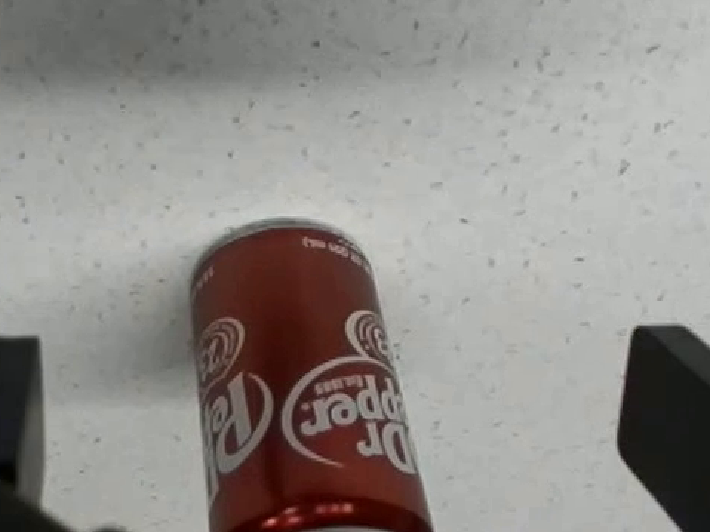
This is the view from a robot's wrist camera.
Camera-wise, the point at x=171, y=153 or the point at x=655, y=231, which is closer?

The point at x=171, y=153

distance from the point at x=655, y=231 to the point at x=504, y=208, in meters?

0.050 meters

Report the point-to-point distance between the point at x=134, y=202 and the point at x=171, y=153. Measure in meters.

0.022 meters

